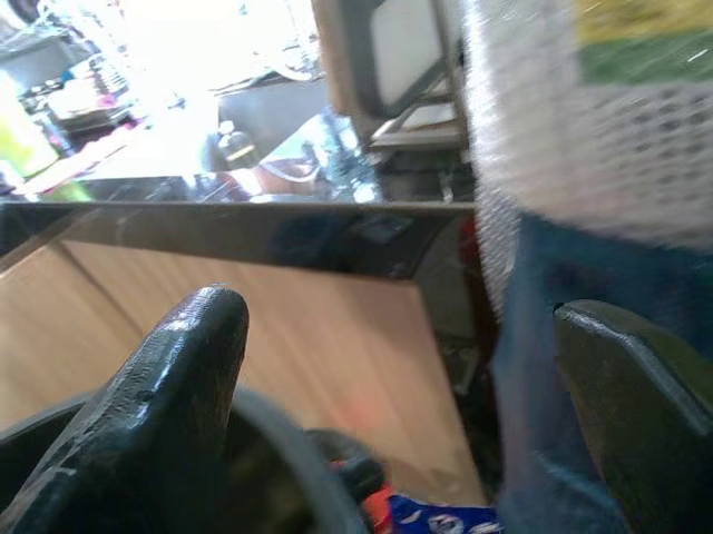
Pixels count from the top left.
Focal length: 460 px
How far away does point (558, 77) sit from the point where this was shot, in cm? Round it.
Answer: 16 centimeters.
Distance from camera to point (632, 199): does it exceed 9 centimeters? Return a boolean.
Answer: True
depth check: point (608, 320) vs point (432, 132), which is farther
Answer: Point (432, 132).
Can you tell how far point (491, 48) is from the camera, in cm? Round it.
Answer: 17 centimeters.
